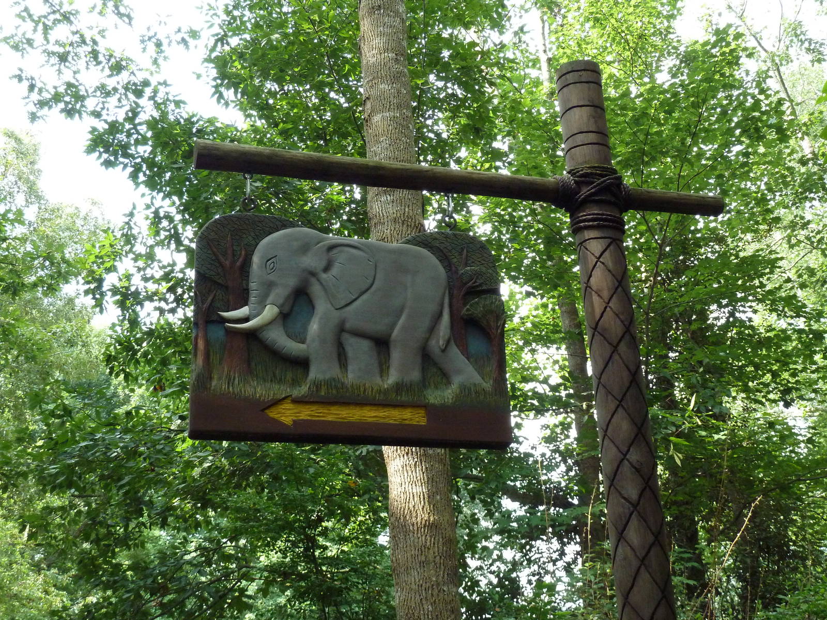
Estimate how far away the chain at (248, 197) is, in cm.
382.9
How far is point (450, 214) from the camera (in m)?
4.030
